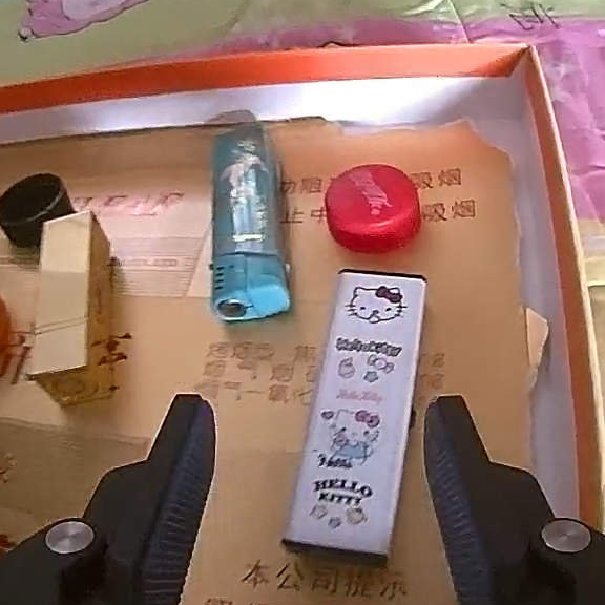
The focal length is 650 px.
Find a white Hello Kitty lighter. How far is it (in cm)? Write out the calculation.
Pixel: (358, 402)
Opposite edges: (311, 403), (409, 423)
Size in the image = √((409 − 311)² + (423 − 403)²) = 100 px
Actual size ≈ 2.5 cm
Distance from the camera = focal length × actual size / size in the image = 650 × 2.5 / 100 = 16.2 cm
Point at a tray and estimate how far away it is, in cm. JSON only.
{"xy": [558, 197], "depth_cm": 17.4}
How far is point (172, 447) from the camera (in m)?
0.100
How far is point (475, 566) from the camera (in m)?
0.078
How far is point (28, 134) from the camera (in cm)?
26.9
